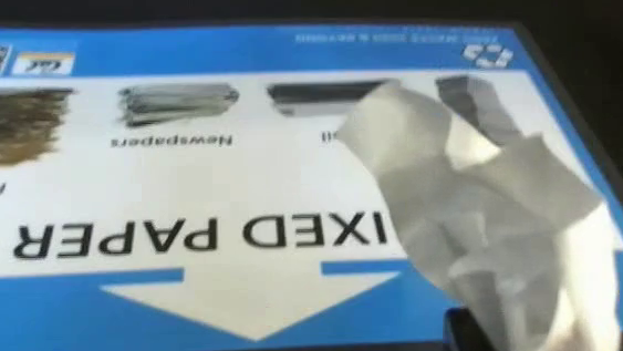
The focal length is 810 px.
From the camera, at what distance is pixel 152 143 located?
0.329m

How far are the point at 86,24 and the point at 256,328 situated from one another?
22.5 cm

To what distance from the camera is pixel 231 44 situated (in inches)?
15.77

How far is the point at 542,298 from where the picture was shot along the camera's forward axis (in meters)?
0.131

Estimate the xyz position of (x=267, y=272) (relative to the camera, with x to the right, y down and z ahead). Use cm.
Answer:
(-1.4, 3.2, 26.8)

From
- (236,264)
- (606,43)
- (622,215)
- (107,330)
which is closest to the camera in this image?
(107,330)

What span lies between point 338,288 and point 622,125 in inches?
6.43

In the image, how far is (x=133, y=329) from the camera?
0.813 ft

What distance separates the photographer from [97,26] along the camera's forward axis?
0.413 m

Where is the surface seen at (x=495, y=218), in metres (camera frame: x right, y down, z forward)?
(0.032, 0.008, 0.141)

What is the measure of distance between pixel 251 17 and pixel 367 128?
0.285 m

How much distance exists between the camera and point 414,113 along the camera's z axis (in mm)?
150

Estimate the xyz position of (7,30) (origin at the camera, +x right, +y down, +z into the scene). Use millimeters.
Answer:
(-145, -68, 405)

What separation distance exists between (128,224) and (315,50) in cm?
15.0

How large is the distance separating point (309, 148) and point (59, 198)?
9.6cm

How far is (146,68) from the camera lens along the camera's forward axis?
0.380 meters

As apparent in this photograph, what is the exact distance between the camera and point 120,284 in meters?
0.263

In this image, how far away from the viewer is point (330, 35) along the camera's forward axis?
1.345 ft

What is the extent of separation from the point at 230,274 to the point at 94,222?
2.20 inches

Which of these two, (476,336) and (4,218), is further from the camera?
(4,218)

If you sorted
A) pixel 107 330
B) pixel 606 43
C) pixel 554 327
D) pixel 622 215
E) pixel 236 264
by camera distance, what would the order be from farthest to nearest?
pixel 606 43 > pixel 622 215 > pixel 236 264 > pixel 107 330 > pixel 554 327

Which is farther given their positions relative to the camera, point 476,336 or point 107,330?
point 107,330

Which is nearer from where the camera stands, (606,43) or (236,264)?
(236,264)
